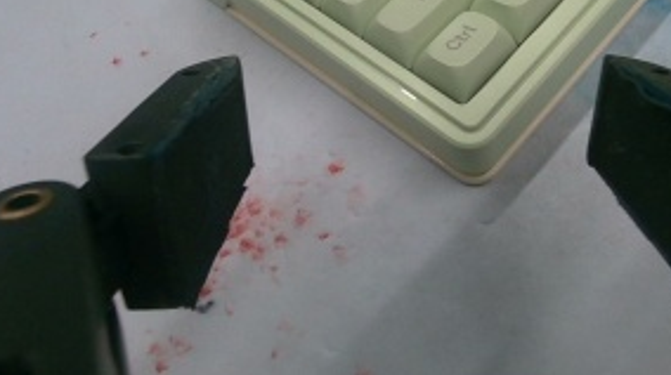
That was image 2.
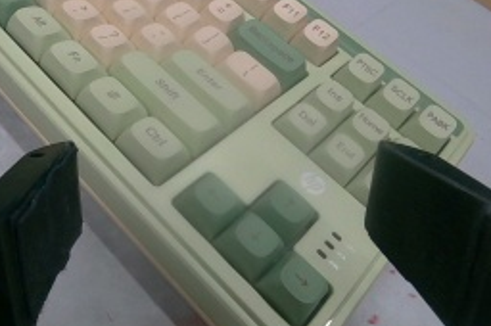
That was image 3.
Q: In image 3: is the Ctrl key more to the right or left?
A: left
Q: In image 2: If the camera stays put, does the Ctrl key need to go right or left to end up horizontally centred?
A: left
